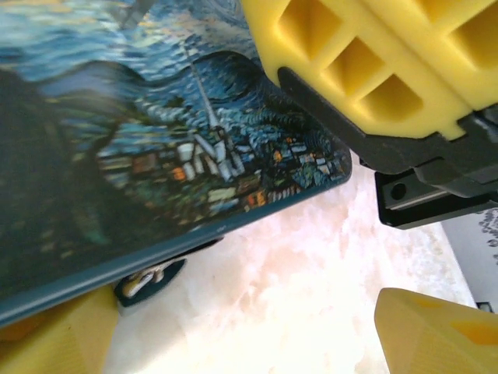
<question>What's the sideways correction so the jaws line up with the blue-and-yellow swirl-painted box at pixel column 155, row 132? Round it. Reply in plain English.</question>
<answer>Lining my fingers up with the blue-and-yellow swirl-painted box at pixel column 155, row 132 takes a sideways move of 2 cm to the left.</answer>
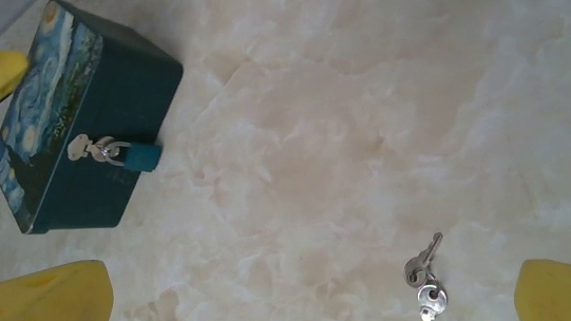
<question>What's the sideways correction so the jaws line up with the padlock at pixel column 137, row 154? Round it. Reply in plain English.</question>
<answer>Lining my fingers up with the padlock at pixel column 137, row 154 takes a sideways move of 15 cm to the left.</answer>
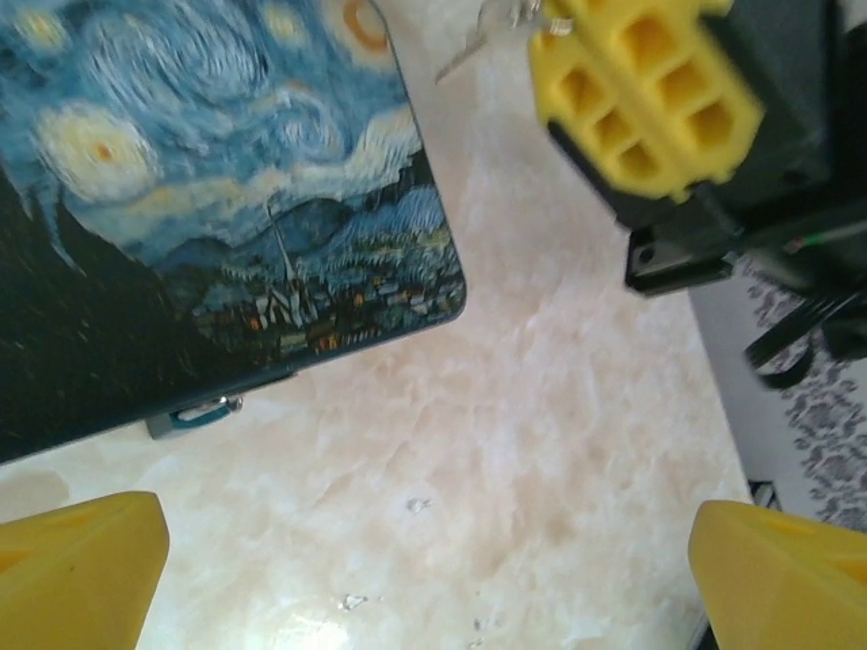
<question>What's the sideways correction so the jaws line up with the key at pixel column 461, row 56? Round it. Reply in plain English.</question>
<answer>Lining my fingers up with the key at pixel column 461, row 56 takes a sideways move of 2 cm to the right.</answer>
